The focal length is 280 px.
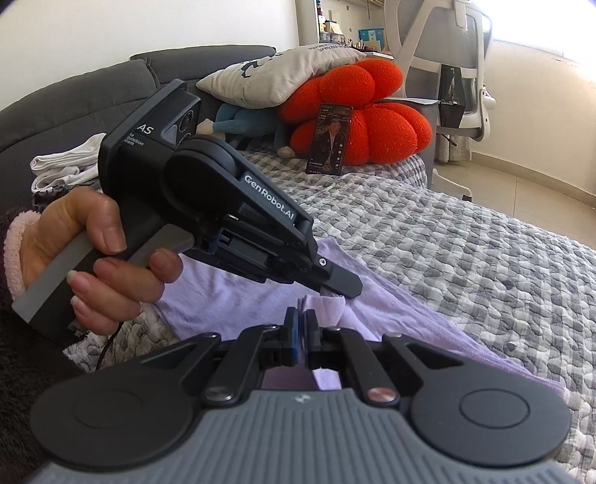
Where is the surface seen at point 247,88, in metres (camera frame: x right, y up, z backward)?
(-0.136, 0.408, -0.619)

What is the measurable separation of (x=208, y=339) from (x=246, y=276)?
0.13m

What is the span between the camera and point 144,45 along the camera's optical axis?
723 millimetres

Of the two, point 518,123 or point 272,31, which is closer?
point 272,31

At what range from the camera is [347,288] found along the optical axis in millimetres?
190

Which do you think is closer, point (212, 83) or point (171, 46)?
point (212, 83)

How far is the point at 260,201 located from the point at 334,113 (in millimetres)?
481

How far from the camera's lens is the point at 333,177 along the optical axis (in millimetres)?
525

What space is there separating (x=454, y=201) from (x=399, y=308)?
29.5cm

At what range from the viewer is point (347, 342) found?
8.7 cm

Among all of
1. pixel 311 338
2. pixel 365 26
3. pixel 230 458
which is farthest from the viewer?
pixel 365 26

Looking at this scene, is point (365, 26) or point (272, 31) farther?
point (365, 26)

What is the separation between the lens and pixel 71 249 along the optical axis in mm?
117

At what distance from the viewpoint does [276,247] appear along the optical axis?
0.526 feet

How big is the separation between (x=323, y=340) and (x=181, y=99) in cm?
16.8

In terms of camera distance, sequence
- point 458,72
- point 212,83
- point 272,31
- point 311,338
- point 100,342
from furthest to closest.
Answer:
point 272,31 > point 458,72 > point 212,83 > point 100,342 > point 311,338

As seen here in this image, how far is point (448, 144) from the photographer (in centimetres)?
169.8

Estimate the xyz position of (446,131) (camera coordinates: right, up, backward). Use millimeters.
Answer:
(591, 470, -943)

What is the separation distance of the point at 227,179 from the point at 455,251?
11.06 inches

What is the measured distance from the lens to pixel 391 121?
534 millimetres

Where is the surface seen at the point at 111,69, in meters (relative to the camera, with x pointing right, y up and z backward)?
(-0.569, 0.536, -0.557)

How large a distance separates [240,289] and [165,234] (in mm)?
128

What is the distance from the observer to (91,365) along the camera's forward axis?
0.24 m
